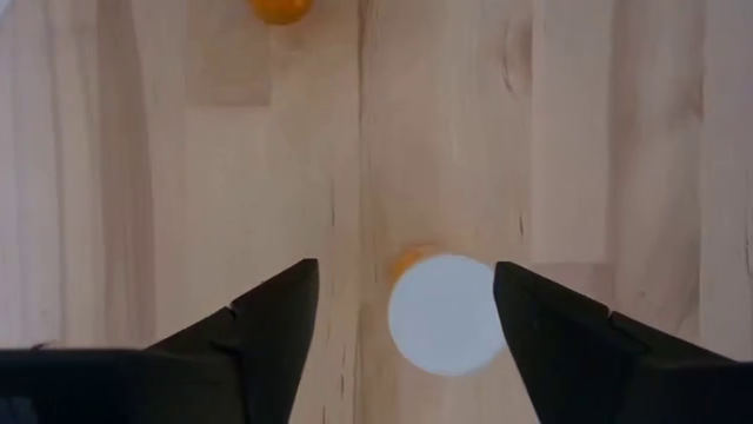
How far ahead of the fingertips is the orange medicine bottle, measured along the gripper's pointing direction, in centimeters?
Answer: 1.9
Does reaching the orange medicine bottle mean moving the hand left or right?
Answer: right
